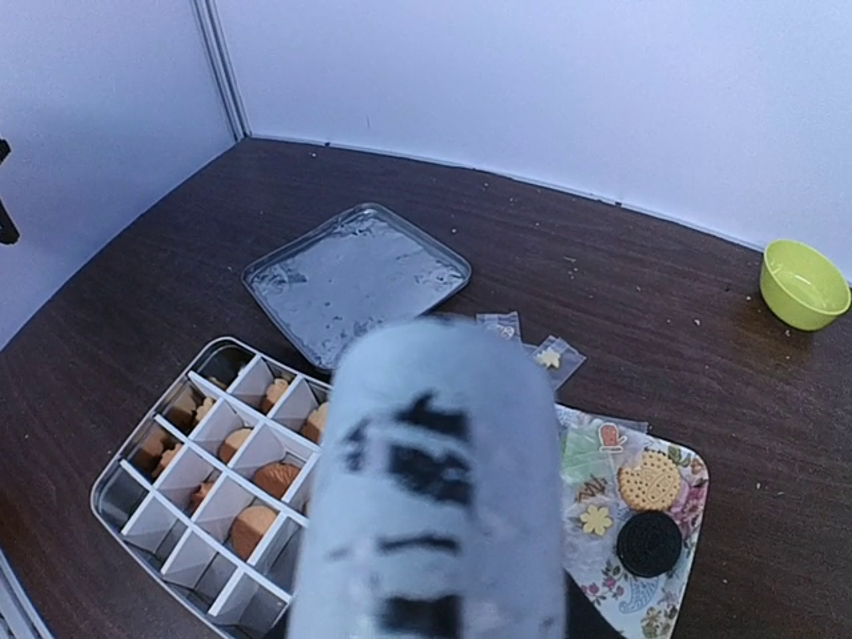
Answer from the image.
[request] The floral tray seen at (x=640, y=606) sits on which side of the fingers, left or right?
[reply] right
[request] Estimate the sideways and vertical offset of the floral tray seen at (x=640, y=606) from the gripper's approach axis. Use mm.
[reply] right: 134 mm; down: 180 mm
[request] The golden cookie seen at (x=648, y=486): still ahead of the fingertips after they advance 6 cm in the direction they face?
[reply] yes
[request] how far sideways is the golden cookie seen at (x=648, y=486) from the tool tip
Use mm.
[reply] right: 150 mm
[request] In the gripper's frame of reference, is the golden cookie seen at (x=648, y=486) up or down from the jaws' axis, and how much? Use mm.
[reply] down: 134 mm
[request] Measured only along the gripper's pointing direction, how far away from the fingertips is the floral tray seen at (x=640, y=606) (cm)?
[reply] 7.4 cm
